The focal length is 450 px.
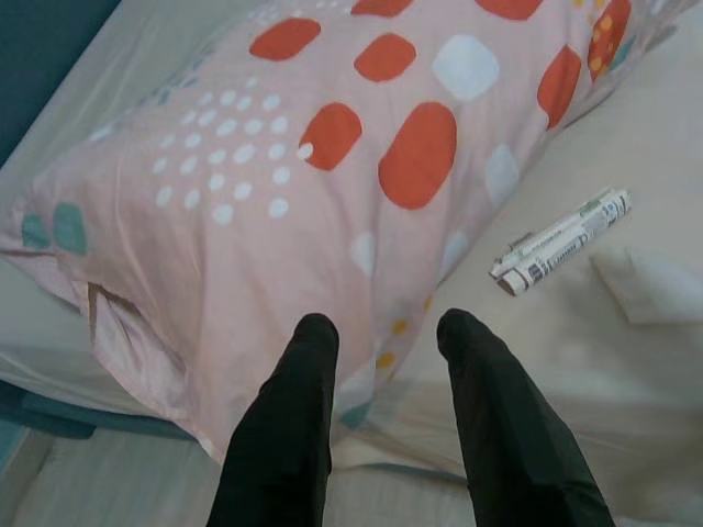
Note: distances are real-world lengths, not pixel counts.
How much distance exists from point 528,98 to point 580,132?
0.491 ft

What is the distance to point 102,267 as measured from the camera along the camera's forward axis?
0.349 m

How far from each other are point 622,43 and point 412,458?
0.420 meters

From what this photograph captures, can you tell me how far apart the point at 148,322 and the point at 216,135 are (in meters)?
0.151

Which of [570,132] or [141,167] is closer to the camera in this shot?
[141,167]

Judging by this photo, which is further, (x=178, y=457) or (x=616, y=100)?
(x=178, y=457)

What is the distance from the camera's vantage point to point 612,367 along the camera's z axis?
0.314 meters

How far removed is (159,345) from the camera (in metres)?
0.370

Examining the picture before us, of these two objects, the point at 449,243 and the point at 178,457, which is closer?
the point at 449,243

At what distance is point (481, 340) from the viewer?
9.0cm

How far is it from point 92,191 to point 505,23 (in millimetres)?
333

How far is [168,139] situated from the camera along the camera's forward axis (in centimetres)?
32.1

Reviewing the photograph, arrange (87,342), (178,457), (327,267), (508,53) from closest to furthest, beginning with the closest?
(327,267) < (508,53) < (87,342) < (178,457)

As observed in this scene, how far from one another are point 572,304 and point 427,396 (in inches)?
5.21

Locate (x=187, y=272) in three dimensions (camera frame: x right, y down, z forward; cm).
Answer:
(-10.6, 0.7, 28.4)

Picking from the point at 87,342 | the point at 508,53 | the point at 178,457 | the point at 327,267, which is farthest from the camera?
the point at 178,457

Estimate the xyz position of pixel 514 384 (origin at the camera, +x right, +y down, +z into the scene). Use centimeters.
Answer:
(2.7, 2.1, 7.5)

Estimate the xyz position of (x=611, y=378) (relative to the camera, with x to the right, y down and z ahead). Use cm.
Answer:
(18.1, 8.2, 31.2)

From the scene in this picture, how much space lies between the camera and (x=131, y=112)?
389 millimetres

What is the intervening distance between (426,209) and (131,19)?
798 mm

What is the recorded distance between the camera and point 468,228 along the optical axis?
0.313m

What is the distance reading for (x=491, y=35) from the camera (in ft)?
1.064

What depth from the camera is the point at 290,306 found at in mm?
264
